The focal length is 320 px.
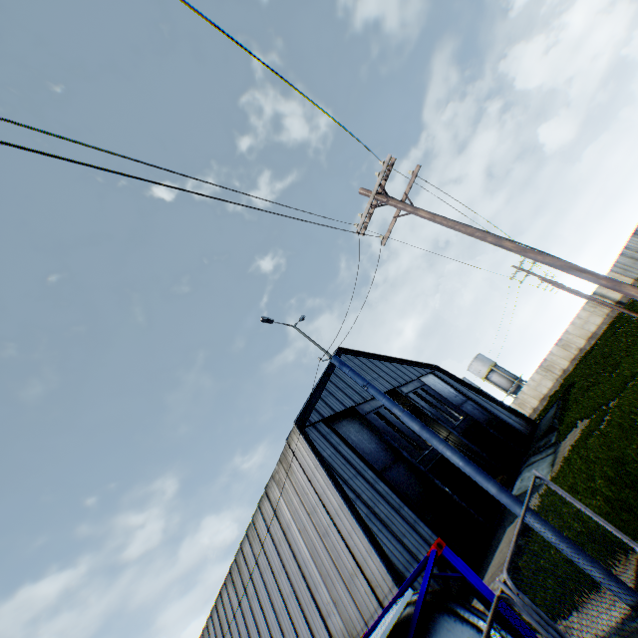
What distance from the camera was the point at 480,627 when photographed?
13.5 feet

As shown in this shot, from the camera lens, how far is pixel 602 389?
1866 cm

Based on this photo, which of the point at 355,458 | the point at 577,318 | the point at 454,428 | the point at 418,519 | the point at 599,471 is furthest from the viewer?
the point at 577,318

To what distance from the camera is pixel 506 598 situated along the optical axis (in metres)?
4.17

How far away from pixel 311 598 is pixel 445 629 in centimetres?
1644

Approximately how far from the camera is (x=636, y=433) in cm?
1016

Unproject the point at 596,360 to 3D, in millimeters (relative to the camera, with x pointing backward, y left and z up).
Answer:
(-28984, -25225, -3759)

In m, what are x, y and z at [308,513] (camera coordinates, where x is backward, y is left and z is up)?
(-17.22, 0.56, -10.52)

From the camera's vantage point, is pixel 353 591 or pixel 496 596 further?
pixel 353 591

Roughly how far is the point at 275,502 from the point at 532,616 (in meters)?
18.2

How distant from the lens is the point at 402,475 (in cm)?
1953

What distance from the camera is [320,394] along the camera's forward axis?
22.9 meters

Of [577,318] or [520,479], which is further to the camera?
[577,318]

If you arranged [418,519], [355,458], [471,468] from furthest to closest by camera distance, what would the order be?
[355,458]
[418,519]
[471,468]

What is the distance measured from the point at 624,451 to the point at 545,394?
1772 inches

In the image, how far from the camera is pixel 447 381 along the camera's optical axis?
113 feet

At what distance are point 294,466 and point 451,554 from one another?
1500 centimetres

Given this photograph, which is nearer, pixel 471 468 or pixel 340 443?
pixel 471 468

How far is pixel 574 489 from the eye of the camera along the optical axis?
11953mm

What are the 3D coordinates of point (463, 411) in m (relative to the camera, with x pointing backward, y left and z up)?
(-28.92, -13.06, -8.36)

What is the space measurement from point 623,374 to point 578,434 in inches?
180

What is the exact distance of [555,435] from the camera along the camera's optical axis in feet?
77.4

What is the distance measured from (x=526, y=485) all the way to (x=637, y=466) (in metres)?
12.6
